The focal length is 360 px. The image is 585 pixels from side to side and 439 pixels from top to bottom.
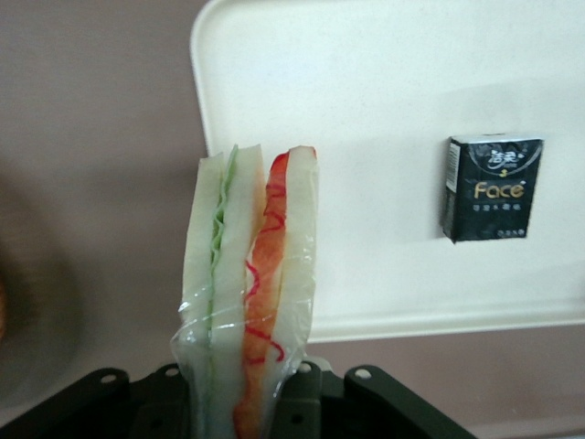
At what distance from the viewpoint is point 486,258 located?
11.46 inches

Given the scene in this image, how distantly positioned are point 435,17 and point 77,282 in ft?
1.123

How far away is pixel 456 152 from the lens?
9.58 inches

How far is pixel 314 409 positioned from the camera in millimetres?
89

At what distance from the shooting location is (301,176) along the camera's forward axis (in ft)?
0.477

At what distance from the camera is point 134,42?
0.773 feet

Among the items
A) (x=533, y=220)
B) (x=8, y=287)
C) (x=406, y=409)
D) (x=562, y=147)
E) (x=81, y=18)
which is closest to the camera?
(x=406, y=409)

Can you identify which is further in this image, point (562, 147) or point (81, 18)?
point (562, 147)

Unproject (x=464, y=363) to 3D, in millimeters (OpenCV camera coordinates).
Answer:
(160, 131, 332)

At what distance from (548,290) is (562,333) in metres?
0.051

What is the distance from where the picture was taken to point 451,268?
295 mm

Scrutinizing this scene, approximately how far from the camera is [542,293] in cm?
30.3

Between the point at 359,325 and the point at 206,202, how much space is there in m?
0.219

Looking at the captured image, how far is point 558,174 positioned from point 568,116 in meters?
0.042

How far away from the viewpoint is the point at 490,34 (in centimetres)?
23.1

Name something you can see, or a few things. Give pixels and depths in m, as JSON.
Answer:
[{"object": "tray", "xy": [366, 82], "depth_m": 0.242}, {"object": "sandwich", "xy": [250, 274], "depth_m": 0.117}]

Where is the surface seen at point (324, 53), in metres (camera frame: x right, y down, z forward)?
(0.020, -0.114, 0.235)

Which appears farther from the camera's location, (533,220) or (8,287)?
(8,287)
